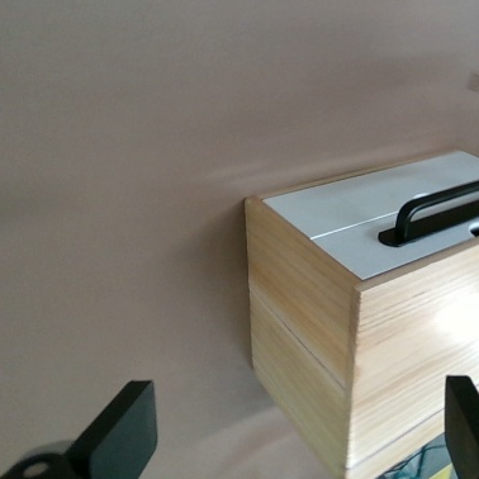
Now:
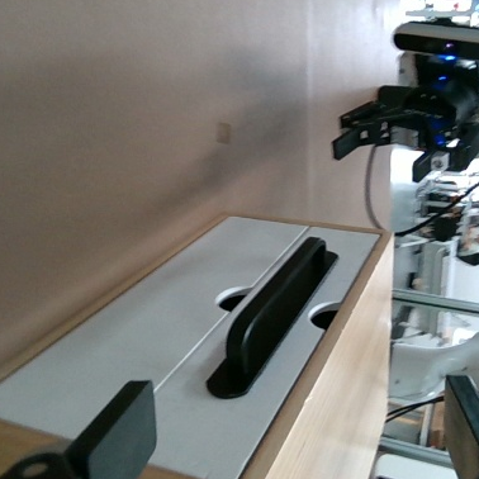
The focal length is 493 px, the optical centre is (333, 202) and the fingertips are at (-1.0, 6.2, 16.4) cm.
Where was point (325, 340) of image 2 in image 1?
[470, 241]
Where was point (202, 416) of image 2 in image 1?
[367, 247]
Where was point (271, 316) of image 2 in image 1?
[443, 216]
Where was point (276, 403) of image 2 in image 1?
[412, 258]
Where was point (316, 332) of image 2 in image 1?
[468, 236]
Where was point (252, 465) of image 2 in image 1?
[378, 276]
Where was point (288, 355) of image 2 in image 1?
[439, 239]
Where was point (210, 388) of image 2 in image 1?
[380, 236]
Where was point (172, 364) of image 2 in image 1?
[366, 218]
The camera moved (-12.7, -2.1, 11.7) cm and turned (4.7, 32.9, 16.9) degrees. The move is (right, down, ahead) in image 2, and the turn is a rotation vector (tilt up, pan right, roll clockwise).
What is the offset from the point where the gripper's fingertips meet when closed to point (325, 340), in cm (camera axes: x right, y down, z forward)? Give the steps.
Same point in image 1: (470, 241)
Lens distortion: small
Without the rotation = (470, 241) rotated by (-4.7, -32.9, -16.9) degrees = (195, 284)
Disparity in x = 195 - 325 = -130 px
Pixels from centre = 195 - 333 = -138 px
Depth = (focal length · move right - pixels from centre · move ahead) / disparity = (493 · (-12.7) - (-138) · 11.7) / (-130) = (-6261.1 - (-1614.6)) / (-130) = -4646.5 / (-130) = 35.7 cm
Right of the camera = (x - centre x) · depth / focal length = (325 - 333) · 35.7 / 493 = -0.6 cm
Down from the camera = (y - centre y) · depth / focal length = (340 - 202) · 35.7 / 493 = 10.0 cm
Offset = (right, down, depth) - fingertips = (-0.6, 10.0, 35.7) - (-1.0, 6.2, 16.4) = (0.4, 3.8, 19.3) cm
Would closing now pinch that exact spot? no
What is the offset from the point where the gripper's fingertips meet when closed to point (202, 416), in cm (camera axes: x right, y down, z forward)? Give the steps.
Same point in image 1: (367, 247)
Lens distortion: small
Without the rotation = (367, 247) rotated by (-4.7, -32.9, -16.9) degrees = (85, 330)
Disparity in x = 85 - 202 = -117 px
Pixels from centre = 85 - 333 = -248 px
Depth = (focal length · move right - pixels from centre · move ahead) / disparity = (493 · (-12.7) - (-248) · 11.7) / (-117) = (-6261.1 - (-2901.6)) / (-117) = -3359.5 / (-117) = 28.7 cm
Right of the camera ≈ -7.7 cm
Down from the camera ≈ 12.6 cm
Offset = (right, down, depth) - fingertips = (-7.7, 12.6, 28.7) - (-1.0, 6.2, 16.4) = (-6.7, 6.4, 12.3) cm
Would closing now pinch that exact spot? no
